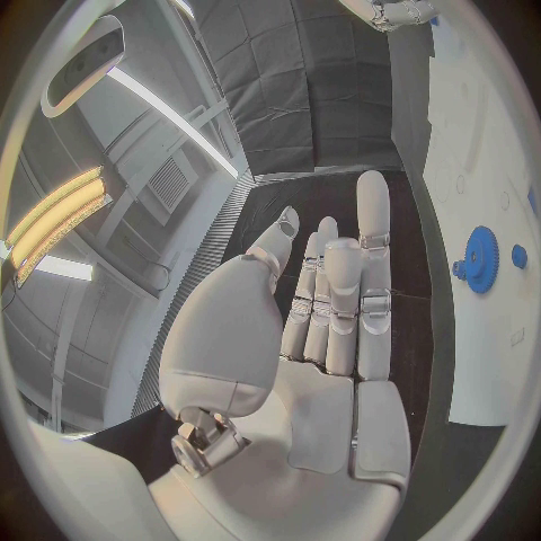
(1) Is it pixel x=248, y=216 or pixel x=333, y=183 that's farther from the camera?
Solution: pixel x=248, y=216
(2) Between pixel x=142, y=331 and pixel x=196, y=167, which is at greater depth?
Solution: pixel x=196, y=167
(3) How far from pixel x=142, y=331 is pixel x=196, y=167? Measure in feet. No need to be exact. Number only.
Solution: 6
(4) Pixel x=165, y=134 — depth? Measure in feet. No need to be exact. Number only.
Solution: 4
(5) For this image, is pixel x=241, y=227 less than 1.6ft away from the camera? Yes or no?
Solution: No
